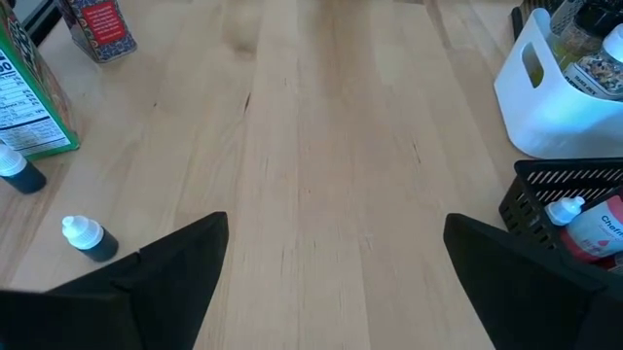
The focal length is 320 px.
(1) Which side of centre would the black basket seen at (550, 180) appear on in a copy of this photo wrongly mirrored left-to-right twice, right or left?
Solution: Right.
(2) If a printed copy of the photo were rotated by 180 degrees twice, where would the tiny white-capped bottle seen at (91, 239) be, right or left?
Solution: Left.
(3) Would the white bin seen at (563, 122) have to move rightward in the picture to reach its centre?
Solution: No.
